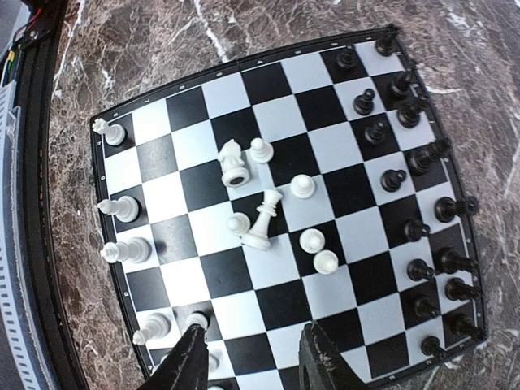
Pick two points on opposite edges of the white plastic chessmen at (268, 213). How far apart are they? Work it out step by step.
Physical span ~ 3.8 cm
Opposite edges: (253, 247), (279, 193)
Span in pixels = sqrt((279 - 253)**2 + (247 - 193)**2) = 60 px
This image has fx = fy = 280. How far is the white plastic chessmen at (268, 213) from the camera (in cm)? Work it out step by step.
Distance = focal length * physical span / span in pixels = 280 * 3.8 / 60 = 17.7 cm
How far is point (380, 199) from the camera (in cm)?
17.7
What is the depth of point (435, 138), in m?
0.177
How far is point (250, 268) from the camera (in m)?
0.183
